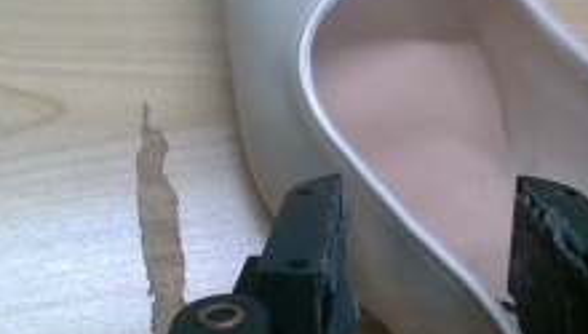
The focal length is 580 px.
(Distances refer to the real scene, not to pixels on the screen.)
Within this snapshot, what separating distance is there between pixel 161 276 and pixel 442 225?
0.243 feet

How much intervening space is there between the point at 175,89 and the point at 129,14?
0.024 m

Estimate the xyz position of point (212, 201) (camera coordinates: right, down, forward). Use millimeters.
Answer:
(-20, 9, 151)

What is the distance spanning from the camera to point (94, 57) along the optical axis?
6.25 inches

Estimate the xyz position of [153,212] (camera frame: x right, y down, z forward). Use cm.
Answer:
(-3.4, 1.2, 14.7)

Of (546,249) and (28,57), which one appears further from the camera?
(28,57)

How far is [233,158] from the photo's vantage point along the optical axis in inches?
6.12

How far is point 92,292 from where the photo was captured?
0.453 feet

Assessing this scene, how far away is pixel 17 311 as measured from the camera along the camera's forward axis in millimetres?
134

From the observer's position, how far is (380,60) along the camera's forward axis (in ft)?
0.529

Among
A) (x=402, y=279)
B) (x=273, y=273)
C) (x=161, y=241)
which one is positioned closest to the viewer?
(x=273, y=273)

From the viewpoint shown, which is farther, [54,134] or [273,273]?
[54,134]

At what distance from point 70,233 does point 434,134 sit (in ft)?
0.316

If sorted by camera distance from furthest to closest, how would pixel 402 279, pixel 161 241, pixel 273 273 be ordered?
1. pixel 161 241
2. pixel 402 279
3. pixel 273 273

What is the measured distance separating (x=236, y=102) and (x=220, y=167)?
0.017 m

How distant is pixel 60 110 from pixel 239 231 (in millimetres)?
52

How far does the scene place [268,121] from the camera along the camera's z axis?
0.132 metres

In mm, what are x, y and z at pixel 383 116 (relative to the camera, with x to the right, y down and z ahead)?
(25, -14, 161)

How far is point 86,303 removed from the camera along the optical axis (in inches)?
5.40

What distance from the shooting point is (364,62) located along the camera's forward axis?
0.528 ft

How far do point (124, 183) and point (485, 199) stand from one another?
96 millimetres

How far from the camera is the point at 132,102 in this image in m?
0.156
